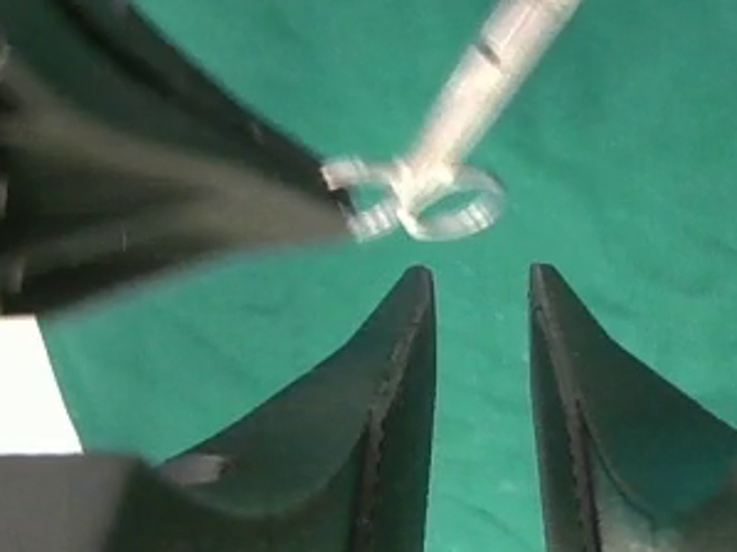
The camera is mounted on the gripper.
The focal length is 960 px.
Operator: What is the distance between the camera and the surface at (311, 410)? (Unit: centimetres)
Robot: ~9.2 centimetres
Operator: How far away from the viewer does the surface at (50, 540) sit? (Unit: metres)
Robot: ~0.035 metres
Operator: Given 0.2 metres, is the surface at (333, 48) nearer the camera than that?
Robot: No
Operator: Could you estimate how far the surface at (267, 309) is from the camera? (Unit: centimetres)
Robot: ~36.9 centimetres
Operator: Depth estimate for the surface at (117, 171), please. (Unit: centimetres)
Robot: ~18.0 centimetres
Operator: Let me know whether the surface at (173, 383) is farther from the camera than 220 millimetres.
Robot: Yes
